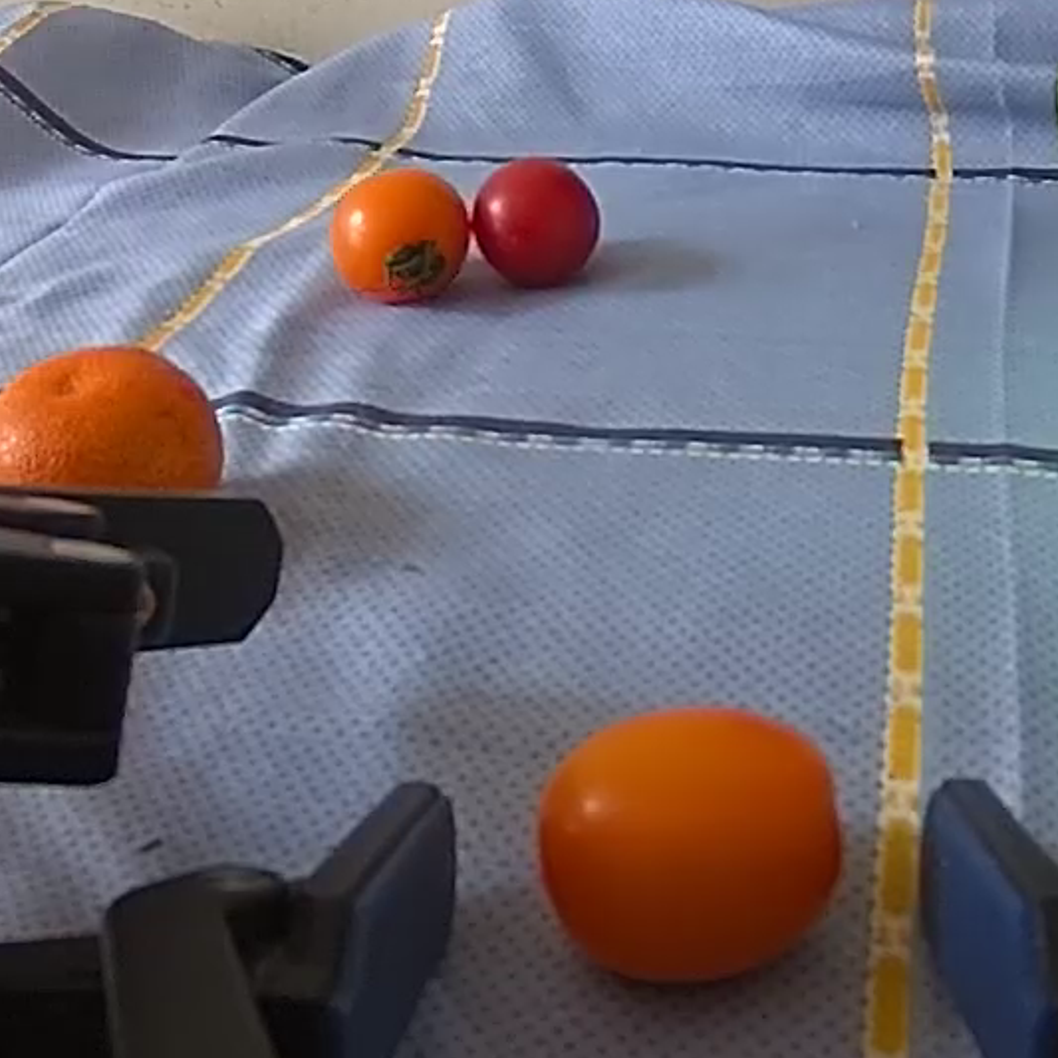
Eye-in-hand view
Set the gripper width for the dark red fruit seen at column 532, row 217: how wide is it?
A: 3 centimeters
B: 6 centimeters
C: 12 centimeters
D: 1 centimeter
Answer: A: 3 centimeters
Given the dark red fruit seen at column 532, row 217 and the smaller smooth orange fruit seen at column 102, row 415, return the one farther from the camera.
A: the dark red fruit
B: the smaller smooth orange fruit
Answer: A: the dark red fruit
In the actual world, the dark red fruit seen at column 532, row 217 is how far from the smaller smooth orange fruit seen at column 102, row 415?
A: 75 centimeters
B: 22 centimeters
C: 12 centimeters
D: 41 centimeters
Answer: C: 12 centimeters
